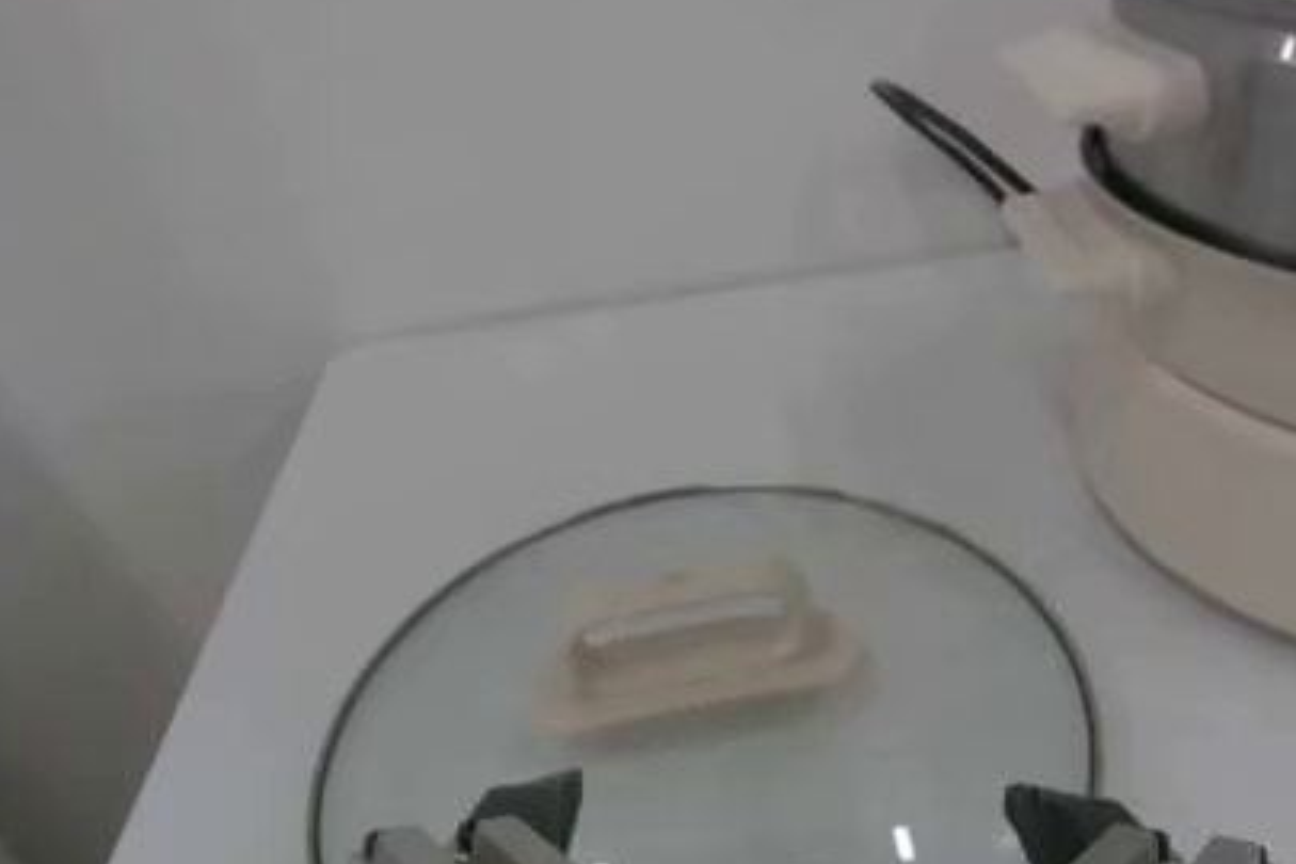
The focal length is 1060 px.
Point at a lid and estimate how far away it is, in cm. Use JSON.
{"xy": [795, 676], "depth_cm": 35.8}
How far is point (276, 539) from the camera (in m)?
0.51
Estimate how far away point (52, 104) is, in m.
0.55
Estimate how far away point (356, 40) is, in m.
0.56
